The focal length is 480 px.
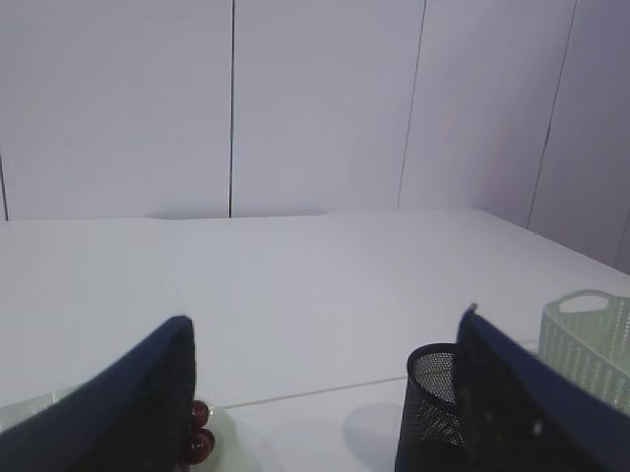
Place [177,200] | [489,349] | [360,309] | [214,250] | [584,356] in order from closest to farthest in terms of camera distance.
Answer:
[489,349], [584,356], [360,309], [214,250], [177,200]

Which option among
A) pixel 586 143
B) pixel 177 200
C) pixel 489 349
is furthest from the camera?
pixel 586 143

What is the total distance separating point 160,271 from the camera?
678 millimetres

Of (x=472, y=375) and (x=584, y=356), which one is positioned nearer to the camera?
(x=472, y=375)

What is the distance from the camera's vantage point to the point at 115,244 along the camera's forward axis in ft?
2.48

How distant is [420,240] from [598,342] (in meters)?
0.42

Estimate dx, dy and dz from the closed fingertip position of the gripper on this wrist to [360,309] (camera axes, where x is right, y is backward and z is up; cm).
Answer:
(5.7, -51.0, -8.5)

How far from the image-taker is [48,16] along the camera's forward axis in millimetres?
683

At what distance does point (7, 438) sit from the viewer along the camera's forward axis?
0.227 ft

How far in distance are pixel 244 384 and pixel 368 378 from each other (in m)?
0.13

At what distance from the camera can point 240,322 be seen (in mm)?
579

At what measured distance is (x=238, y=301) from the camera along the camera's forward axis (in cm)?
62.2

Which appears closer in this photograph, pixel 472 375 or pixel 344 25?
pixel 472 375

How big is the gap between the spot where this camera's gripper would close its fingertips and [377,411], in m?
0.37

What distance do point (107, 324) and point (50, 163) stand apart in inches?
13.53

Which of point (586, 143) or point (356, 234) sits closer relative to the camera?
point (356, 234)

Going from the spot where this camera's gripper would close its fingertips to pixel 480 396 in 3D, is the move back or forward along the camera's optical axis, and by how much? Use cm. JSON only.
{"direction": "back", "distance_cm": 1.9}

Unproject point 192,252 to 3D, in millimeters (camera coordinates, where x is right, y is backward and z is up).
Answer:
(-190, -749, -50)

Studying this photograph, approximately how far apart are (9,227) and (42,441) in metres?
0.84

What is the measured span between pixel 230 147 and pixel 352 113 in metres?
0.23

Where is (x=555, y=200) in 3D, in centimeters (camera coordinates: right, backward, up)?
(54.1, -109.9, 4.5)

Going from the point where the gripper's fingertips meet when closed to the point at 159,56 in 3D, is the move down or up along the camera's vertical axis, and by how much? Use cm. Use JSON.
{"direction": "up", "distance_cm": 28.2}

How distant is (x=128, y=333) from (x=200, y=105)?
0.41 metres

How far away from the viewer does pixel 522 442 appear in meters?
0.08

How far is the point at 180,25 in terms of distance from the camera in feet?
2.42

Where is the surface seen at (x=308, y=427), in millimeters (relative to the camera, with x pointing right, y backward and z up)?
(-6, -429, -183)

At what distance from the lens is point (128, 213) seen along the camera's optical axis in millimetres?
825
